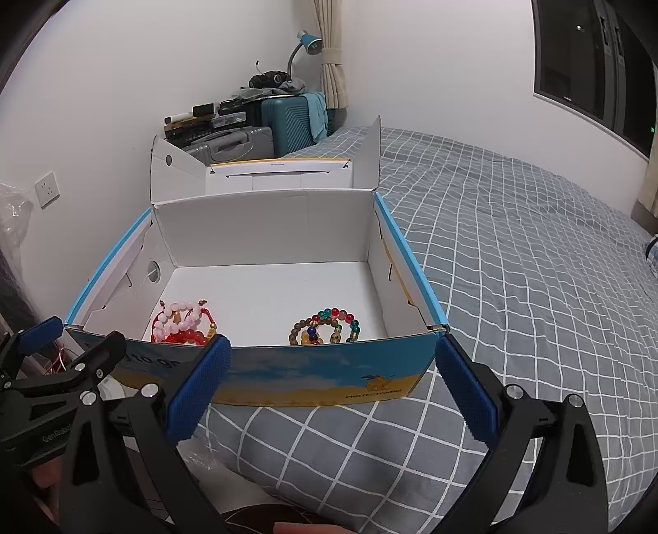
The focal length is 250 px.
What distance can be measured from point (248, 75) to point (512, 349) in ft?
4.465

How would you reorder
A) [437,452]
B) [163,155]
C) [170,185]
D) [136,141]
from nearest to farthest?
[437,452]
[163,155]
[170,185]
[136,141]

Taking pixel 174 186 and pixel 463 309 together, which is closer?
pixel 463 309

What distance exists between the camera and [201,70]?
687 mm

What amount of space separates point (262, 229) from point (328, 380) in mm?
240

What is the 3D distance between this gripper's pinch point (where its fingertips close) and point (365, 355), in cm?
4.1

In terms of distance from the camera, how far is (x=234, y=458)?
19.0 cm

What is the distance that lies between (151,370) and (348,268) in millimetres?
295

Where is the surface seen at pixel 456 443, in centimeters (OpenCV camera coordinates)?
(11.5, 16.8, 17.9)

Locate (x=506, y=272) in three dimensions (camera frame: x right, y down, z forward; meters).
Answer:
(0.305, 0.010, 0.382)

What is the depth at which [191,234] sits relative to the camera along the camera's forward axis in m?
0.339

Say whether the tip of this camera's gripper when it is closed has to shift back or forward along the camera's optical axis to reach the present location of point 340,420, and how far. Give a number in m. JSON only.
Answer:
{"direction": "forward", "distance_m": 0.079}

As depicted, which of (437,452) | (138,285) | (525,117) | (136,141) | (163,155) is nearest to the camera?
(437,452)

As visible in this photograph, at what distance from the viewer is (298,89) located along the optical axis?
948mm

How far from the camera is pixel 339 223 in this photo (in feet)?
1.160

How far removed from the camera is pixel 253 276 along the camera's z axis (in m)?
0.363

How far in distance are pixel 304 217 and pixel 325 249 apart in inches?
2.39

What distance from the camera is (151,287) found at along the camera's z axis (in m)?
0.296

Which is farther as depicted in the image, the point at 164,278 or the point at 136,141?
the point at 136,141

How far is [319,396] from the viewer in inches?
7.99

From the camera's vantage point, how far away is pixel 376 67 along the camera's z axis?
0.971 m

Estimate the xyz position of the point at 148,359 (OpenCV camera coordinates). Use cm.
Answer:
(-14.5, 7.1, 14.6)

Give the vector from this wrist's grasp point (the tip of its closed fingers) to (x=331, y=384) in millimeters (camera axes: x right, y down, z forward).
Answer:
(-5, 56, 57)

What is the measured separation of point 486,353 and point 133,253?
1.551 ft

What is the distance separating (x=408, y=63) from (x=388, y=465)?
1.401m

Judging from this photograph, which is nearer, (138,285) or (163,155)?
(138,285)

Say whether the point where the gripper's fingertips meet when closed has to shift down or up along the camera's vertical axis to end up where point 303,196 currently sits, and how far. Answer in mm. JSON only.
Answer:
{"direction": "up", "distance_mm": 131}
